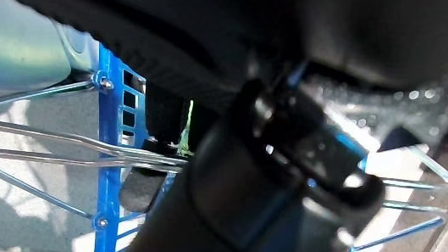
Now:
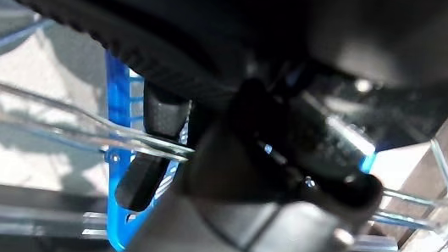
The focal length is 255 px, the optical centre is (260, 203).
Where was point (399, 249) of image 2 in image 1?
out of view
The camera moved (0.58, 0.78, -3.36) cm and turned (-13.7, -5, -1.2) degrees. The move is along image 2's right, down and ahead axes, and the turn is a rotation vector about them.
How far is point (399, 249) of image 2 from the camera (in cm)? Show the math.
Same point in image 1: out of view, so can't triangulate
Depth by eye ≈ 82.6 cm
